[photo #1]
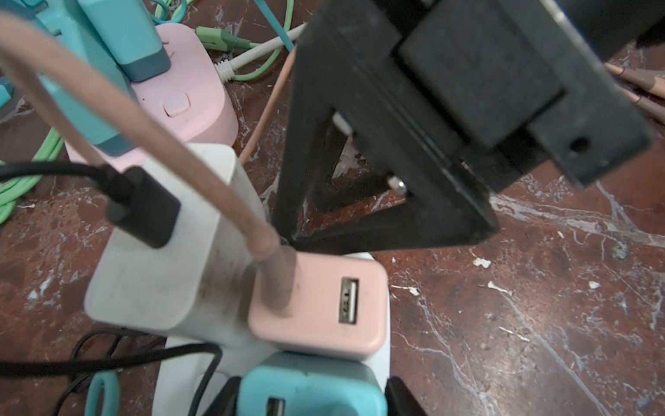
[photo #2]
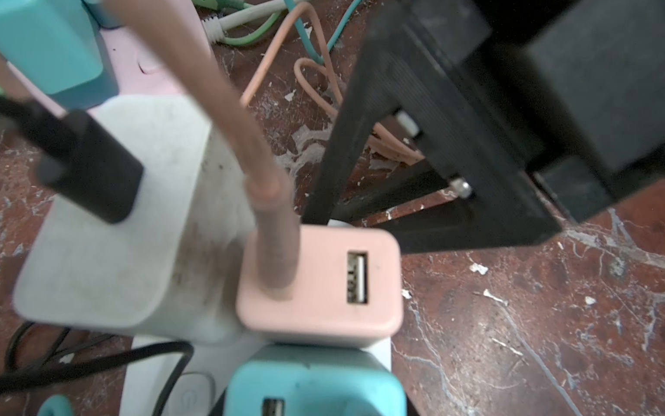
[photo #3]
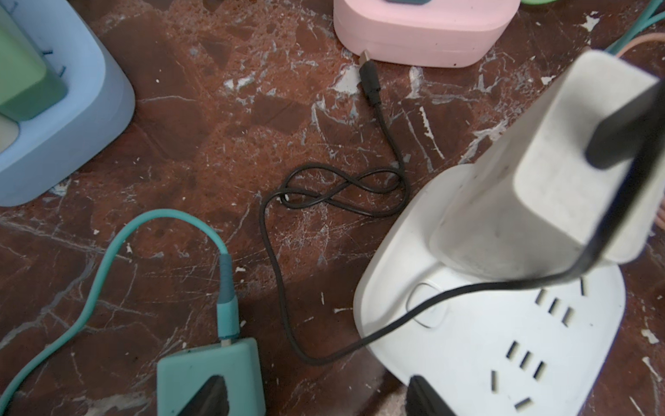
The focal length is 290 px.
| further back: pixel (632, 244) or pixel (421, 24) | Pixel (421, 24). |
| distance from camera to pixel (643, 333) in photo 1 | 149 mm. |
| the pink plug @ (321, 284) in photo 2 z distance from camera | 70 mm. |
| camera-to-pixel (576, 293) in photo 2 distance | 153 mm. |
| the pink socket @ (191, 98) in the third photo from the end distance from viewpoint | 175 mm. |
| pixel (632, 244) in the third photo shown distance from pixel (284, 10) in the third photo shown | 197 mm. |
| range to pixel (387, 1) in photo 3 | 155 mm. |
